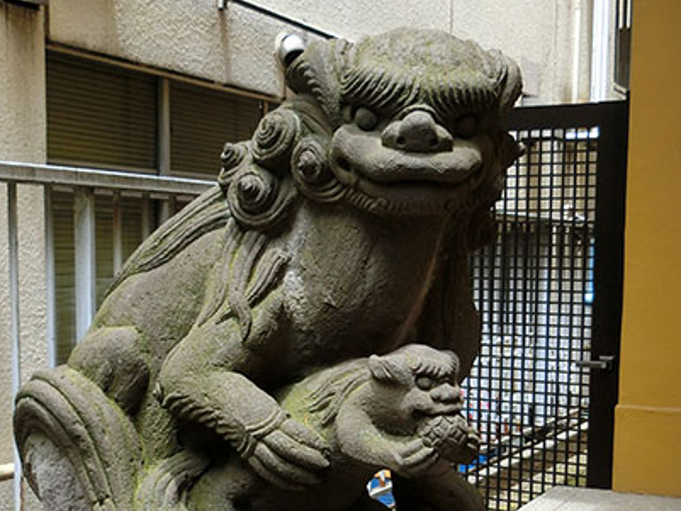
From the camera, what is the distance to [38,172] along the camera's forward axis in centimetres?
240

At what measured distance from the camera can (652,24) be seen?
2988 mm

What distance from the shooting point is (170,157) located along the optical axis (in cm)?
416

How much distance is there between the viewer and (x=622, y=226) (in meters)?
3.06

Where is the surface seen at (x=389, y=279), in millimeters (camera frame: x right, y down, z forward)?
(76, 37, 1532)

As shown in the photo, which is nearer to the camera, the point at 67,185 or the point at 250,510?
the point at 250,510

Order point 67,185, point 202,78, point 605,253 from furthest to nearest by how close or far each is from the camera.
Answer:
point 202,78, point 605,253, point 67,185

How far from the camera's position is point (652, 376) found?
2946 mm

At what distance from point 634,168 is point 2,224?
2.03 metres

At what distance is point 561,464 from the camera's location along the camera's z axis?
11.2 feet

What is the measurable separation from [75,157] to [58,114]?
6.8 inches

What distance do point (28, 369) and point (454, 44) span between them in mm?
2332

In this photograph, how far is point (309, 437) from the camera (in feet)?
4.83

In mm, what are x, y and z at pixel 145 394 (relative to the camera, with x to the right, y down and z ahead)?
(-338, 241, 1702)

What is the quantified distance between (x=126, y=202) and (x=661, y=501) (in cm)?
215

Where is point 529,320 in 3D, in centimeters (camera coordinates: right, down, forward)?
(62, 21, 326)

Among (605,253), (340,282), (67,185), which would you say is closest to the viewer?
(340,282)

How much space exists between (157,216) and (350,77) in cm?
227

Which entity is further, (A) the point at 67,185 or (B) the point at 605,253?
(B) the point at 605,253

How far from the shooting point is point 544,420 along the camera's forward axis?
3189 mm

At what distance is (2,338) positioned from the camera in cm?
325

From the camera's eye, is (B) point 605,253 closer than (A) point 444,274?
No

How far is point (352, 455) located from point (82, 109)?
2700 mm
